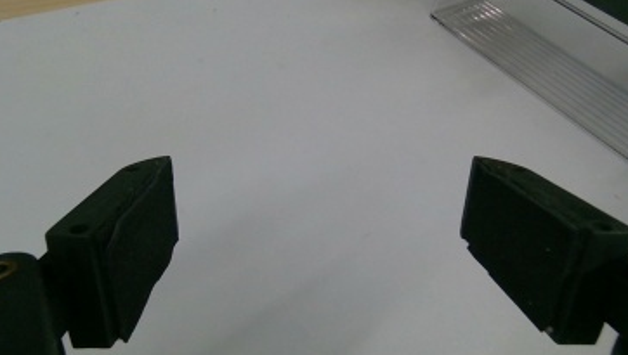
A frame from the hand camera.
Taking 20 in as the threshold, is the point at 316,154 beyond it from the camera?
Nope
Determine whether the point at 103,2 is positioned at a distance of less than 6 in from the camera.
Nope
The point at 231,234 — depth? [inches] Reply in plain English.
The camera sees the point at 231,234 at a depth of 8.5 in.
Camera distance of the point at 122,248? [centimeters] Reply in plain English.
Looking through the camera, the point at 122,248 is about 7.1 cm away.
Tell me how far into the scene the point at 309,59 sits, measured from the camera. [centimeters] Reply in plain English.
The depth of the point at 309,59 is 32.3 cm.
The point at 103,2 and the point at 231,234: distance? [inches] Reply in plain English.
As the crow flies, the point at 103,2 to the point at 231,234 is 10.0 in.
